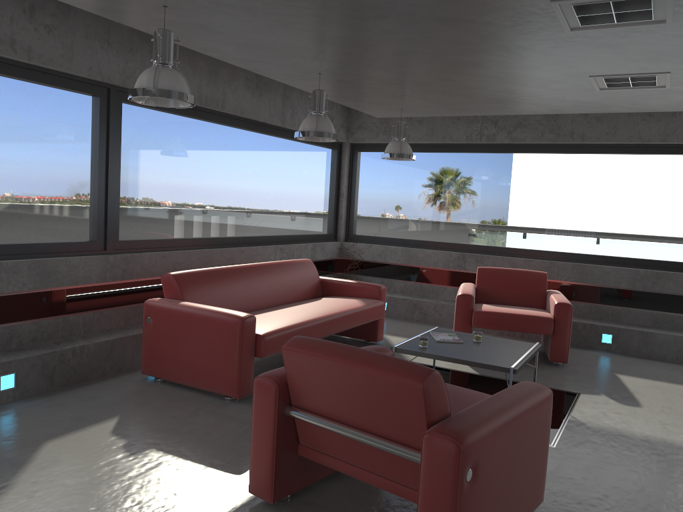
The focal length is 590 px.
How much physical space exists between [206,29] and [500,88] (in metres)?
2.66

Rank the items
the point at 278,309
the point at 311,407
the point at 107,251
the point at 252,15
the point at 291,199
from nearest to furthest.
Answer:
the point at 311,407
the point at 252,15
the point at 107,251
the point at 278,309
the point at 291,199

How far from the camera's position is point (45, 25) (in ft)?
14.8

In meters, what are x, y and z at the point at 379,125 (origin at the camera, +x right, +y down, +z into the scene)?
(0.56, -1.89, 8.58)

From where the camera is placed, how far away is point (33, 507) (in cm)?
284

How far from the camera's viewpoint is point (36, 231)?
15.6 ft

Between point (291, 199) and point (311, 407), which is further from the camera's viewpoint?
point (291, 199)

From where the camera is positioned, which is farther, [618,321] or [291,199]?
[291,199]

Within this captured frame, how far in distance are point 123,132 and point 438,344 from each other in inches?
134

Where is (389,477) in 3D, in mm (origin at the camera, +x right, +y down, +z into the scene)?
(215, 999, 2665)

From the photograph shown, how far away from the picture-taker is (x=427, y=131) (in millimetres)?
8242

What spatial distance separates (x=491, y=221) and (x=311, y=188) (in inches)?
99.5

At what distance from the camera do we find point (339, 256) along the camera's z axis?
896cm

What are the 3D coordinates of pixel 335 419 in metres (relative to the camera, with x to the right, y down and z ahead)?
(-0.03, 0.77, 2.77)

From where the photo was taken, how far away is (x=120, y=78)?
516 cm

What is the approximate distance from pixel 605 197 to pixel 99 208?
5844mm

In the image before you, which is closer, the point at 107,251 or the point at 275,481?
the point at 275,481

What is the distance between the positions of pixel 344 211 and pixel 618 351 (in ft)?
13.8

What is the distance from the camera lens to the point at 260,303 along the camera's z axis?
18.9 feet

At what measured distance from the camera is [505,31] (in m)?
3.62

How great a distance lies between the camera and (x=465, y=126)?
7.98m

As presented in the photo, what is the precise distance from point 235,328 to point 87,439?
4.02 feet

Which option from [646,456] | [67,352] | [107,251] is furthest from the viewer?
[107,251]
